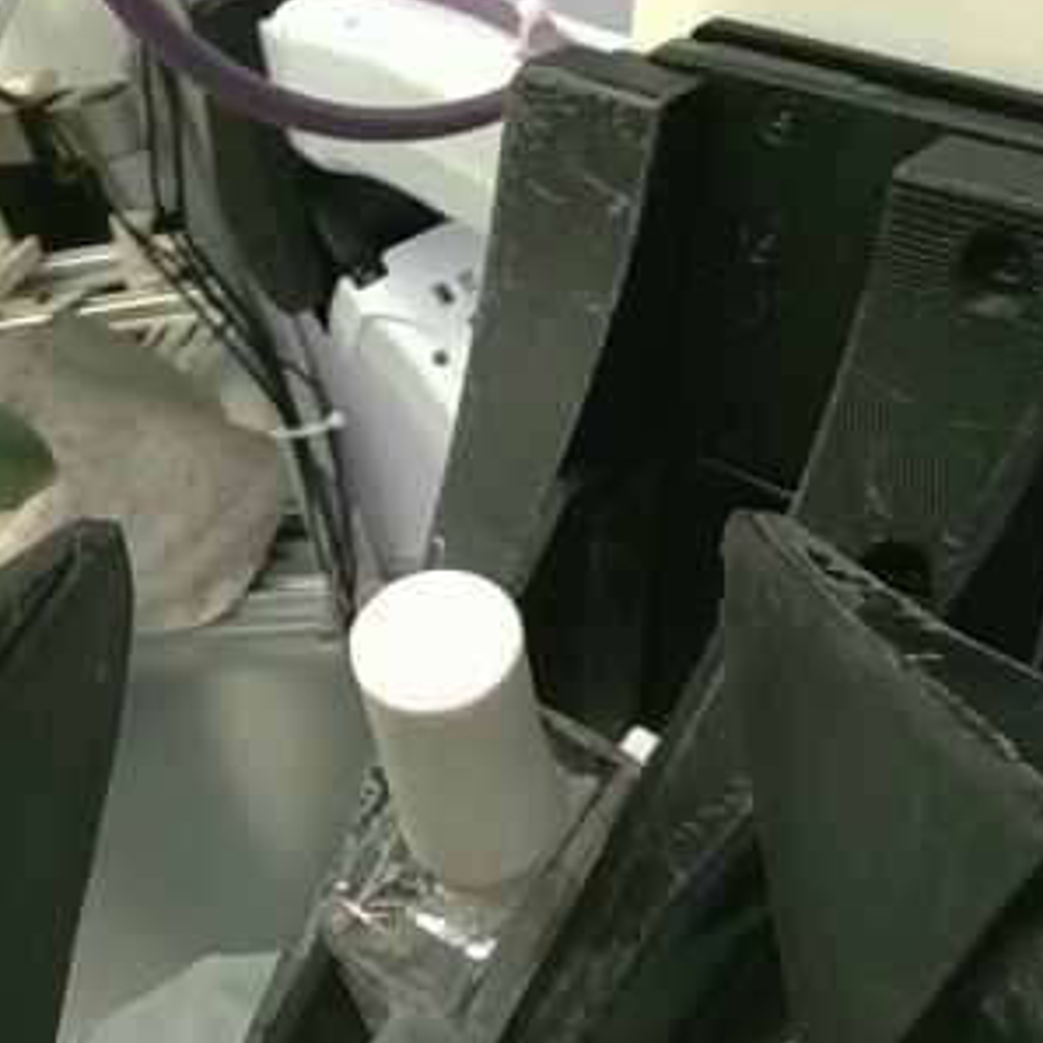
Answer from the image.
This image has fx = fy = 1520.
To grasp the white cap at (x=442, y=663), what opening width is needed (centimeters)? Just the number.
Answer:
1.5
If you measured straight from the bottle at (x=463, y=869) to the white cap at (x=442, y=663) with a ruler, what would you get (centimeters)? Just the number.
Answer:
2.7
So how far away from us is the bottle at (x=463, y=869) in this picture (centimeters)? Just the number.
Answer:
14.6
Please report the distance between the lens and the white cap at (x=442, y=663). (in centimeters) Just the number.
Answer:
13.2
